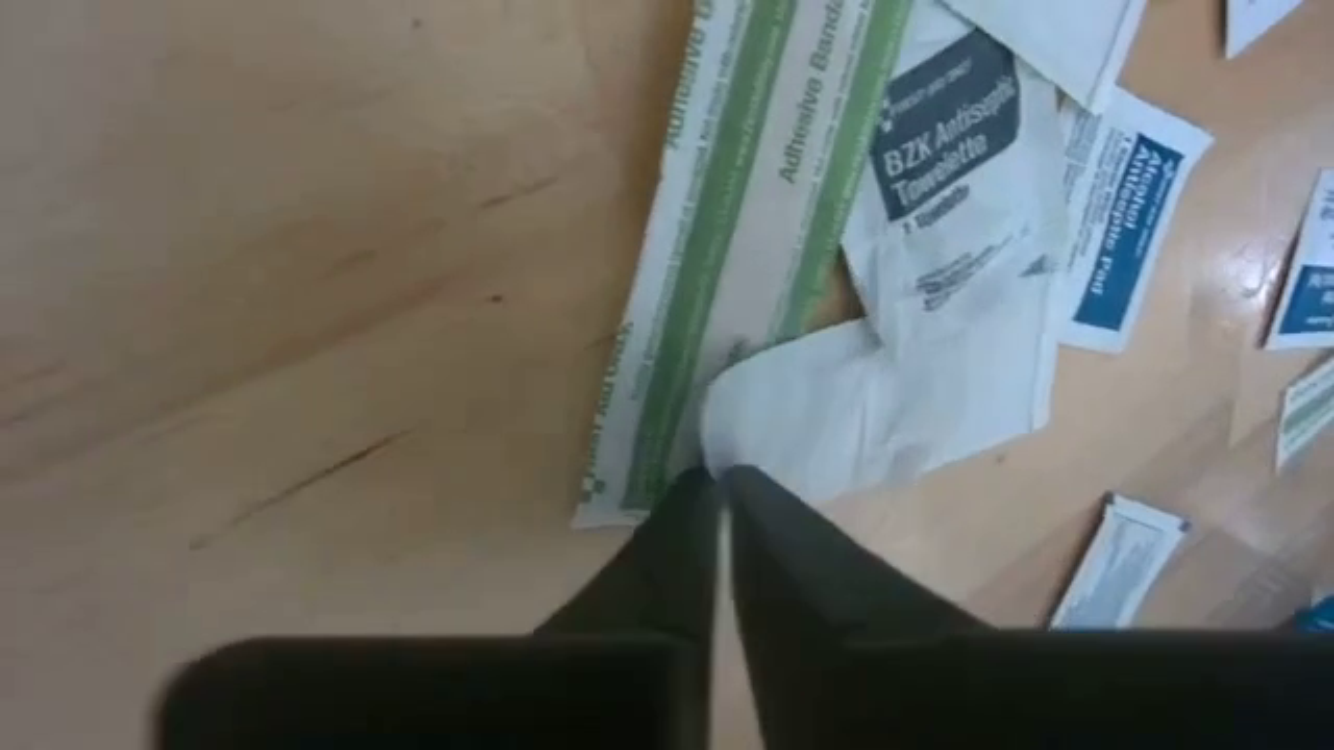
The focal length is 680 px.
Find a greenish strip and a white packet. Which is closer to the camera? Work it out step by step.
Greenish strip: at (730, 188), depth ≈ 9.4 cm
White packet: at (1137, 146), depth ≈ 13.8 cm
Depths: 9.4 < 13.8
Closer: greenish strip
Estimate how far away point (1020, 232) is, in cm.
12.6
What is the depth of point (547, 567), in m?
0.099
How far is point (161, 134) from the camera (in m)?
0.065
